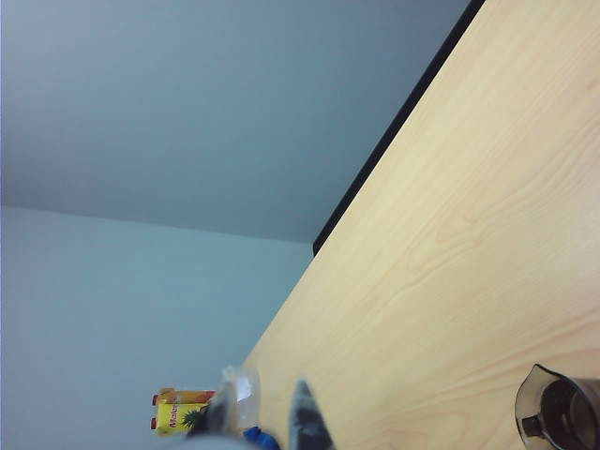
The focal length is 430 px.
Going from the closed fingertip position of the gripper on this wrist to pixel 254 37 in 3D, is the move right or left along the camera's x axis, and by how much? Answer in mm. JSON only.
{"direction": "left", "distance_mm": 185}

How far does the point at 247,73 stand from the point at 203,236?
1110 millimetres

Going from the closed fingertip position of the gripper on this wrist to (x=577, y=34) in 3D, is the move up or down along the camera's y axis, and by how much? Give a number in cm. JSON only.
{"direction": "up", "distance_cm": 19.4}

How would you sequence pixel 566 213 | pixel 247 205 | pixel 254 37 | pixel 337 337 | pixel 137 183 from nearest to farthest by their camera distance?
pixel 566 213 < pixel 337 337 < pixel 254 37 < pixel 137 183 < pixel 247 205

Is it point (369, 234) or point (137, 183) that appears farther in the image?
point (137, 183)

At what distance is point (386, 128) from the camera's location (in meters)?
2.072

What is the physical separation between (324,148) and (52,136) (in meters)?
1.240

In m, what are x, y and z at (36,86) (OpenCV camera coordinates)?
(-1.077, -0.547, 1.709)

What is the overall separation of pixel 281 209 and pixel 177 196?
1.905ft

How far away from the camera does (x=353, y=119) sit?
2003 mm

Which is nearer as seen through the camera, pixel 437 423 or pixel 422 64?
pixel 437 423

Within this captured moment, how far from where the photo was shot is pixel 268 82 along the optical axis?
1796 millimetres

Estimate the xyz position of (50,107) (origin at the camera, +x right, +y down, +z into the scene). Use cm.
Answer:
(-106.6, -48.6, 178.9)

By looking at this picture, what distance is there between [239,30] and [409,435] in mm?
1520

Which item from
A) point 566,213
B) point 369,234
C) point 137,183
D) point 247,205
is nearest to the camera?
point 566,213

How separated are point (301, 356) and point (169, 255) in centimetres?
169.3

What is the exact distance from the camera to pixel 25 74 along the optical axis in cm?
166.2

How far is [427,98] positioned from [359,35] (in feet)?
4.133

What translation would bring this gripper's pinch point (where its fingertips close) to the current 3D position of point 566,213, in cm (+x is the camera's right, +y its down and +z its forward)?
(21.6, -4.5, 24.5)

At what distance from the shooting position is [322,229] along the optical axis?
2692mm

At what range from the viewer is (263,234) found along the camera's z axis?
8.680ft

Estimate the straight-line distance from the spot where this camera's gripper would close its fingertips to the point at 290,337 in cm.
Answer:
87.8

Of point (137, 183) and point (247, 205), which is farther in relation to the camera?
point (247, 205)

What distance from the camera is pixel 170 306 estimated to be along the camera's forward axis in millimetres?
2186

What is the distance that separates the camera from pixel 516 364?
0.367 m

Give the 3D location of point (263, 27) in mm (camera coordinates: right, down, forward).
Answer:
(-156, -736, 1608)

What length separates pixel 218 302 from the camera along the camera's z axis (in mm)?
2297
